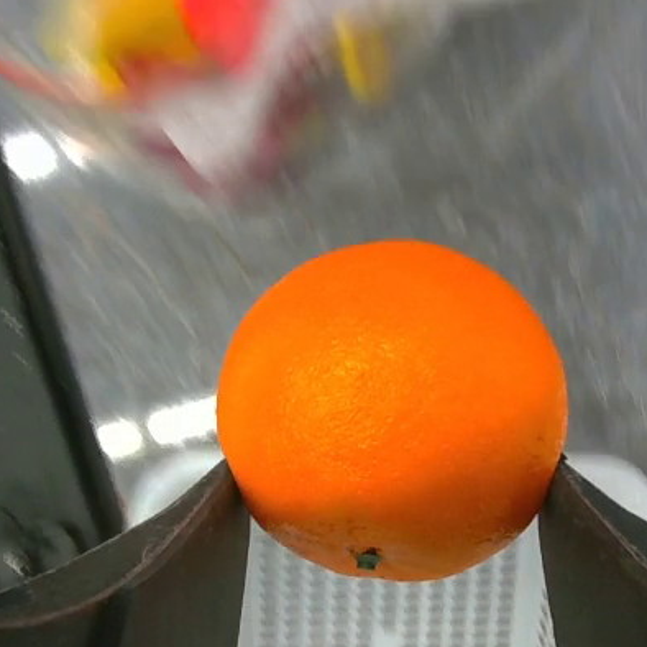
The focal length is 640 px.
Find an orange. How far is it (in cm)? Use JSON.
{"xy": [394, 390], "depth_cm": 11.4}
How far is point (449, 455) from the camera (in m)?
0.116
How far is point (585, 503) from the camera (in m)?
0.114
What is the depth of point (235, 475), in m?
0.130
